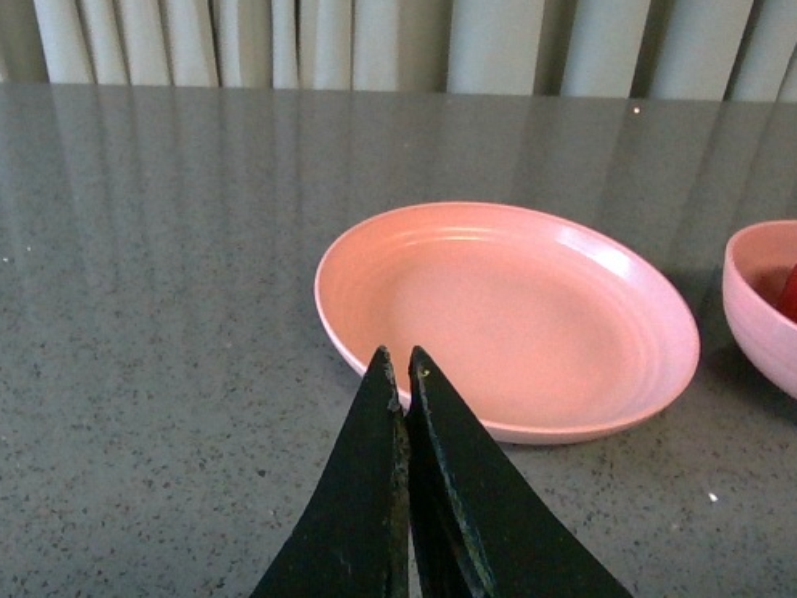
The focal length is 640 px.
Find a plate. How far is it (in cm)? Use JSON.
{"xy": [506, 311], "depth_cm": 36.7}
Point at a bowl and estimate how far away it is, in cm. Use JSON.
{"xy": [780, 327], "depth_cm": 27.8}
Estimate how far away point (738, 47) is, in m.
0.695
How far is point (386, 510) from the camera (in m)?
0.066
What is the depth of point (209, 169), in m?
0.539
